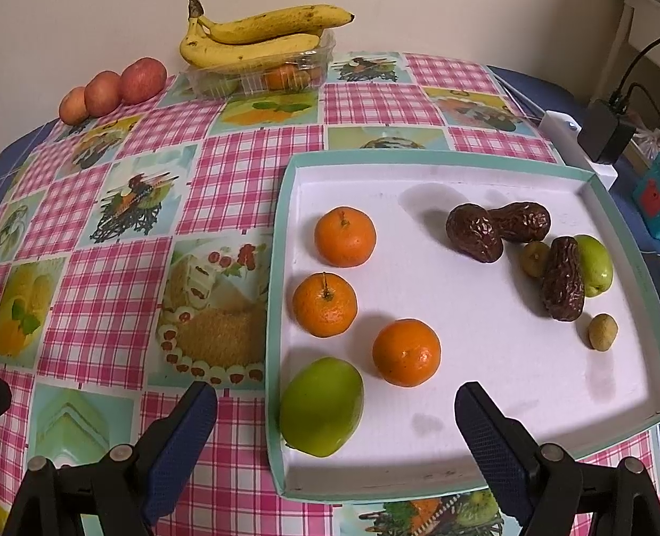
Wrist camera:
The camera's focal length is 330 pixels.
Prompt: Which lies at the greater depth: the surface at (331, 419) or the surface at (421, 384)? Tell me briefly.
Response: the surface at (421, 384)

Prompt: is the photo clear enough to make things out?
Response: yes, it's evenly lit and clear enough to make out the objects easily.

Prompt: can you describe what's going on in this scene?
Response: a table with a patchwork-style food print and pink checked cloth holds a shallow tray with various fruits in it. more fruit sits at the back of the table, and dark gripper fingers reach in from the bottom edge. there's also some electrical gear with cables on the right.

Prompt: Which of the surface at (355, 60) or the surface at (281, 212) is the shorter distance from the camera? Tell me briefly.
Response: The surface at (281, 212) is closest.

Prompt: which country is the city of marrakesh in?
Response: morocco

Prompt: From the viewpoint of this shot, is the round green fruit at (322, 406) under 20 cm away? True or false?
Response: true

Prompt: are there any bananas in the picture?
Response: yes, there are bananas at the back of the table.

